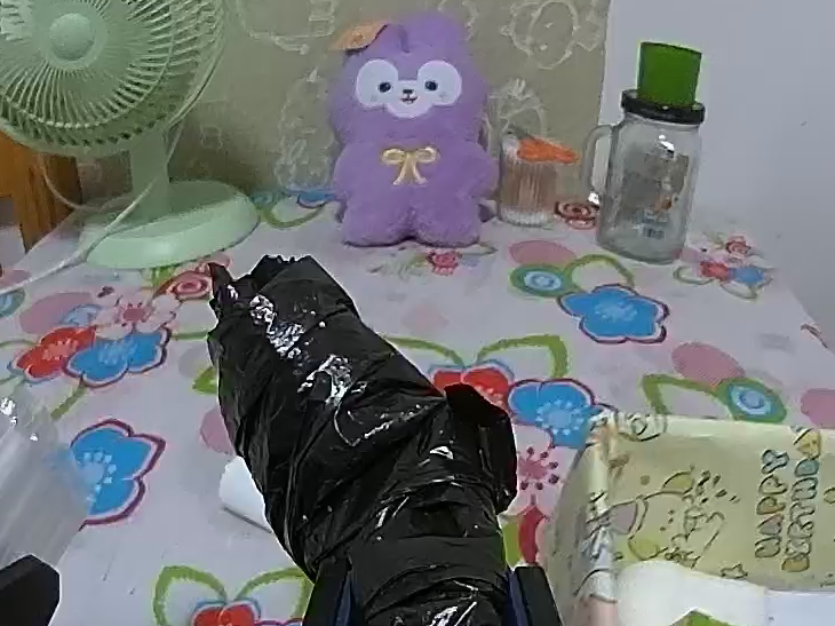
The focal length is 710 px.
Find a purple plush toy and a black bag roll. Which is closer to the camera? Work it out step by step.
Purple plush toy: at (407, 143), depth ≈ 55.8 cm
Black bag roll: at (367, 429), depth ≈ 12.6 cm
Depths: 12.6 < 55.8
Closer to the camera: black bag roll
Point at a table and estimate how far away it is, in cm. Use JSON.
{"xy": [768, 326], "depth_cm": 51.0}
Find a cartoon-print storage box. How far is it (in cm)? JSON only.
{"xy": [802, 475], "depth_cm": 25.0}
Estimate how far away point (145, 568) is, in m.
0.312
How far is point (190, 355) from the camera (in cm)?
45.7
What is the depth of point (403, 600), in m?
0.103
